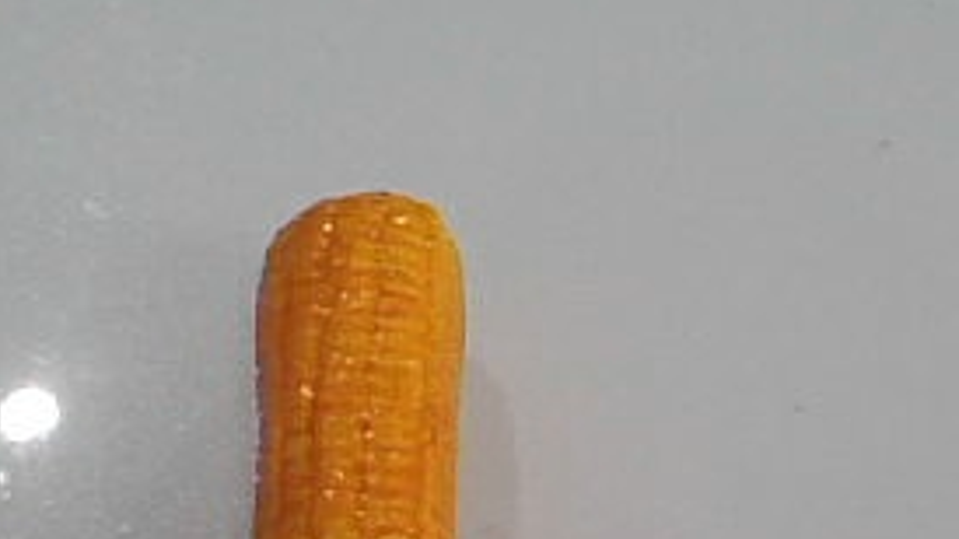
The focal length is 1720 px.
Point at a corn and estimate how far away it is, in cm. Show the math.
Pixel: (362, 302)
Edges: (257, 519), (453, 522)
Size in pixels = √((453 - 257)² + (522 - 519)²) = 196 px
Actual size ≈ 3.8 cm
Depth = focal length · actual size / size in pixels = 1720 · 3.8 / 196 = 33.3 cm
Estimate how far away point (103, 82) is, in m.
0.435
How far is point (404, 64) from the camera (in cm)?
44.4
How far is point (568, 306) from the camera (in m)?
0.404
